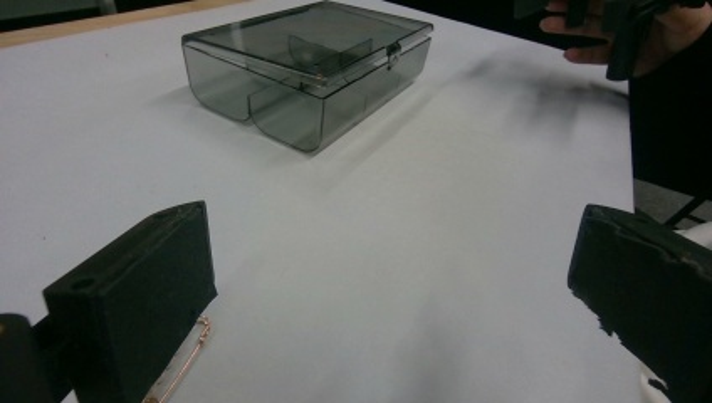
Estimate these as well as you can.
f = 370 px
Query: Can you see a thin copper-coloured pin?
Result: yes
